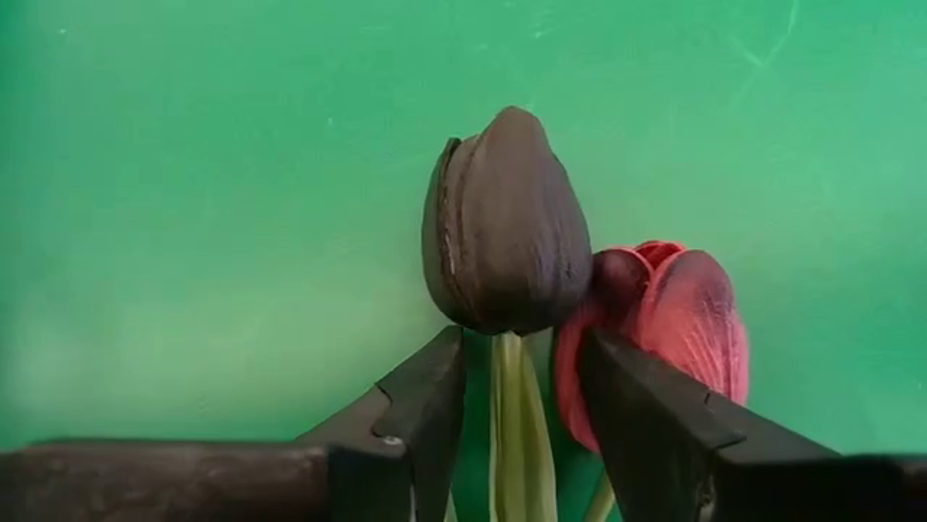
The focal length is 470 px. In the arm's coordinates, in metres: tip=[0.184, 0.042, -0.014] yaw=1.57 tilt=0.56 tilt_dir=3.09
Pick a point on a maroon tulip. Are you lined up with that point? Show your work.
Maroon tulip: pixel (506, 225)
Where the gripper would land: (510, 348)
Error right in the image ≈ -0.004 m
Error up in the image ≈ 0.020 m
Image right, in the arm's axes = (cos(yaw), sin(yaw)) = (cos(1.57), sin(1.57)) = (0.001, 1.000)
Image up, in the arm's axes = (-sin(yaw), cos(yaw)) = (-1.000, 0.001)
Move = error right × image right + error up × image up = -0.004 × (0.001, 1.000) + 0.020 × (-1.000, 0.001) = (-0.020, -0.004) m
Target = tip + move = (0.184, 0.042) + (-0.020, -0.004) = (0.164, 0.038) m
Distance to move = √((-0.020)² + (-0.004)²) = 0.02040 m
Lined up (within 0.02 m)? 0.02040 ≥ 0.02, so no
